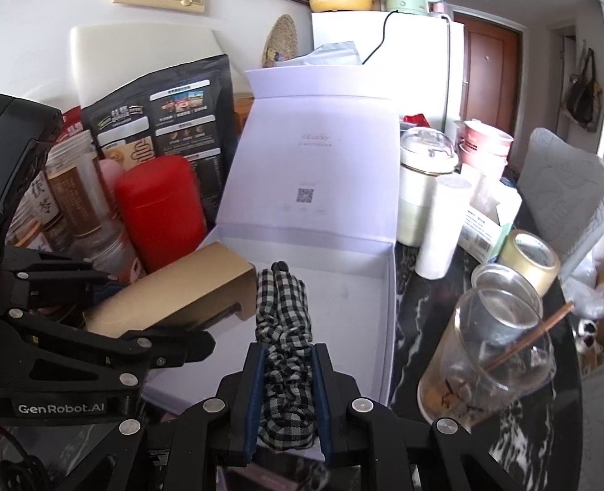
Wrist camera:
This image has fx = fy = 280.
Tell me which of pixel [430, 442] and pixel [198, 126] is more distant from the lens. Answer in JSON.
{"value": "pixel [198, 126]"}
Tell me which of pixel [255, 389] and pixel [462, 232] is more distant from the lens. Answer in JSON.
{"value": "pixel [462, 232]"}
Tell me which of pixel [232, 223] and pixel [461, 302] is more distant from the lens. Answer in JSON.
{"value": "pixel [232, 223]"}
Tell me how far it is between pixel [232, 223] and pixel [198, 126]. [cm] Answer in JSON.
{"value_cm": 14.8}
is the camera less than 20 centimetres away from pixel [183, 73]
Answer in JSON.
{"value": false}
